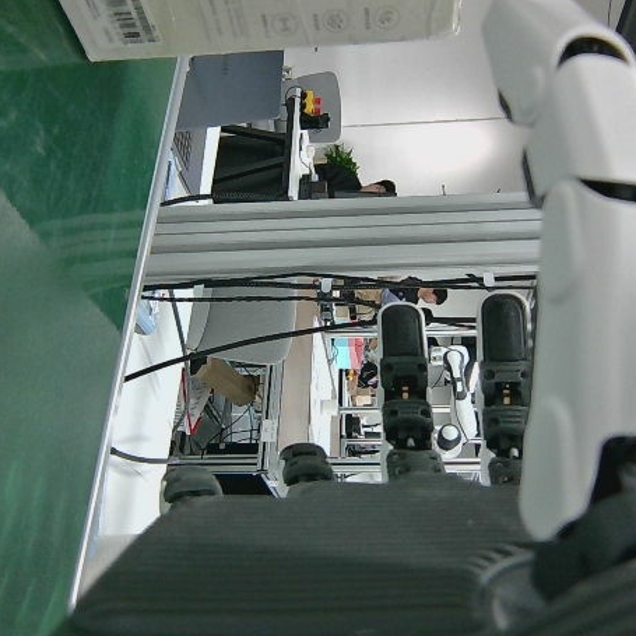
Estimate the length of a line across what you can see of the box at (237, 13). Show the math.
Actual size ~ 16.2 cm
Opposite edges: (66, 13), (457, 13)
Apparent size = 457 - 66 = 391 px
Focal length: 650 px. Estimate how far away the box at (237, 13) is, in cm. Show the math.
Distance = focal length * actual size / apparent size = 650 * 16.2 / 391 = 26.9 cm
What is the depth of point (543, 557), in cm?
8.1
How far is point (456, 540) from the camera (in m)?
0.090
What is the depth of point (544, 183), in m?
0.093
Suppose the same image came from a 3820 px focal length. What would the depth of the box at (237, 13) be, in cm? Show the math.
Distance = focal length * actual size / apparent size = 3820 * 16.2 / 391 = 158.3 cm
